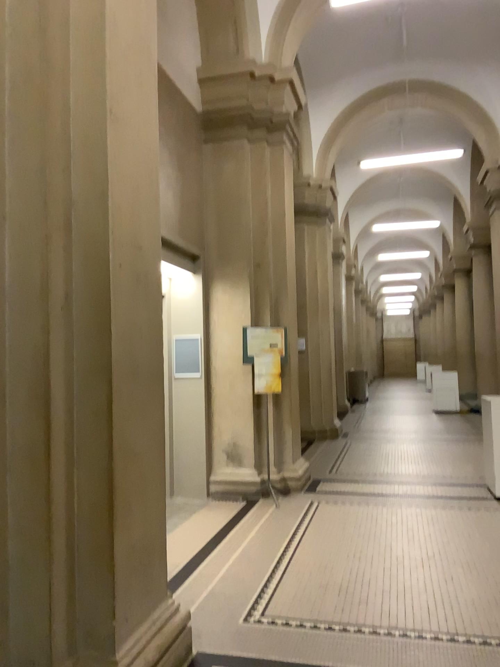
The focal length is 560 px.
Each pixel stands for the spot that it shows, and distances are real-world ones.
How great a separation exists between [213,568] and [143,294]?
2.20 metres

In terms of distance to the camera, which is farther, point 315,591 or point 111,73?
point 315,591

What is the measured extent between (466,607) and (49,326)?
2.76 meters

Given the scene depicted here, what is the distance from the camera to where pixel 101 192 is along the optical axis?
2381 mm

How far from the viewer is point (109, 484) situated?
7.62 ft

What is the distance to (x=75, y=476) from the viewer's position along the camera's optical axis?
91.7 inches

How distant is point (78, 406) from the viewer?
234 centimetres

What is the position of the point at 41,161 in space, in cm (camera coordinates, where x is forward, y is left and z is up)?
(225, 85, 69)

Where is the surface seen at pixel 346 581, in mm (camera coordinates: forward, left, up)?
(3604, -618, -1615)

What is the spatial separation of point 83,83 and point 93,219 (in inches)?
23.2

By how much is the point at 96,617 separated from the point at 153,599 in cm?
33

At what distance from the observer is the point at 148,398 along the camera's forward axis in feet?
8.59

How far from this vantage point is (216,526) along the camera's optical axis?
15.8 ft

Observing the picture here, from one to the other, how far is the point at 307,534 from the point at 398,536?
72 centimetres

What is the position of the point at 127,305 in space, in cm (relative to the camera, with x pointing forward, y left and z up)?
(251, 56, 12)

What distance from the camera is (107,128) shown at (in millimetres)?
2406

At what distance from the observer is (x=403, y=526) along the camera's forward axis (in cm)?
465

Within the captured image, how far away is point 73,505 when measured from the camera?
2312 mm

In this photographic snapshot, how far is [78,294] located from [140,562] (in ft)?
4.02
